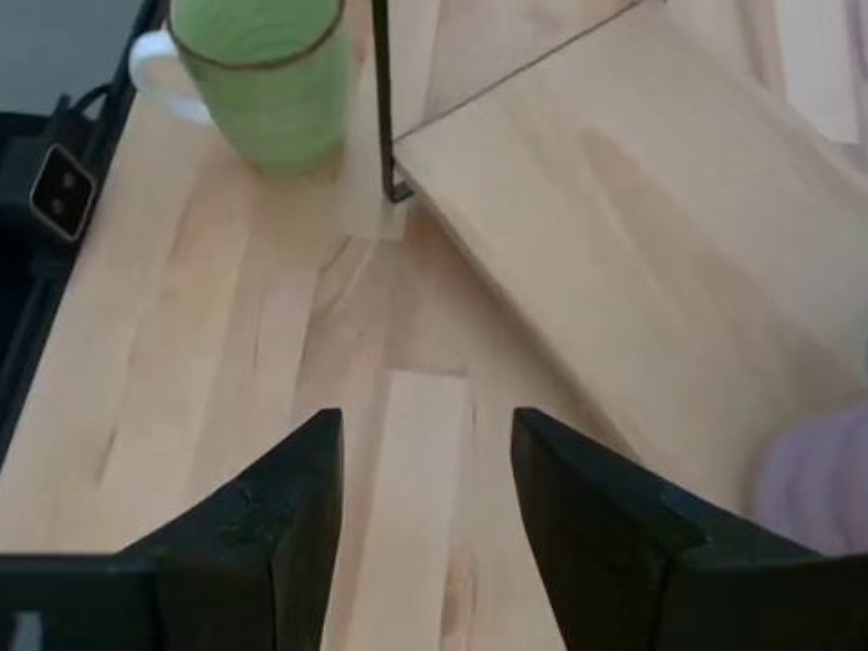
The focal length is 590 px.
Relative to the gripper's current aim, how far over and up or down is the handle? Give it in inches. 5.0 to the left, then 3.4 up
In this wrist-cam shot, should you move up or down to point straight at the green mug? up
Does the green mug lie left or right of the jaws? left
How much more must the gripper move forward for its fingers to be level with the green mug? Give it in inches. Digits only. 9.2
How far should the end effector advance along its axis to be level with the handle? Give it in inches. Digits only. 9.2
